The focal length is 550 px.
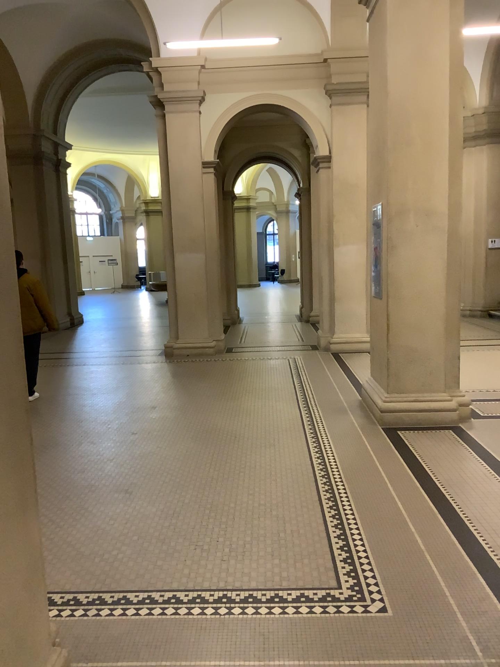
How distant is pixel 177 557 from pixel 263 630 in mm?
749

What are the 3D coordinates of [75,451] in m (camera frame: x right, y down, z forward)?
(-1.47, 1.05, 4.68)

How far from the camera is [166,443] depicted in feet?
15.9

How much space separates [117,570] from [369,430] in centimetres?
273

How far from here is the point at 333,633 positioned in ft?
7.81

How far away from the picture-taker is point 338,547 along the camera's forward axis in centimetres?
306

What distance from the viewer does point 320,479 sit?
13.0 feet

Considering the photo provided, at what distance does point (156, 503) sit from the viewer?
3.69 meters

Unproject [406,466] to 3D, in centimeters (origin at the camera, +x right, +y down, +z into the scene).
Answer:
(117, 105, 413)

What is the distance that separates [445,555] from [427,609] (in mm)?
500

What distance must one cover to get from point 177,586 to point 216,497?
1019 mm

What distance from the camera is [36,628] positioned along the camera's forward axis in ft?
6.10

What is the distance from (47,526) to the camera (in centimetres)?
340

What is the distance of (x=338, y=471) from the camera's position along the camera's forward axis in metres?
4.09

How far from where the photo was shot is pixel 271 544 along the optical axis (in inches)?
123

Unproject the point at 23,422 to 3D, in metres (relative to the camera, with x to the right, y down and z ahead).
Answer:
(-0.74, 0.31, 1.82)
